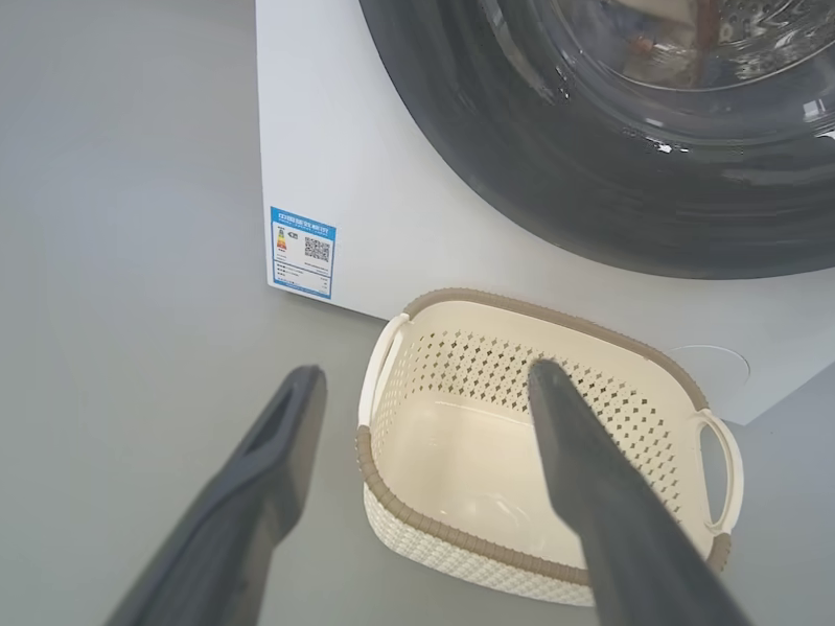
<question>Is the blue energy sticker under 5 cm across? Yes or no?</question>
<answer>No.</answer>
<question>Using the washing machine located at (x=680, y=129) as the anchor, say whether the blue energy sticker is right or left of it in the image.</question>
<answer>left</answer>
<question>I need the image direction: is the washing machine located at (x=680, y=129) up or down from the basket located at (x=458, y=508) in this shot?</question>
<answer>up</answer>
<question>Tell me whether the basket located at (x=458, y=508) is left or right of the washing machine located at (x=680, y=129) in the image.</question>
<answer>left</answer>
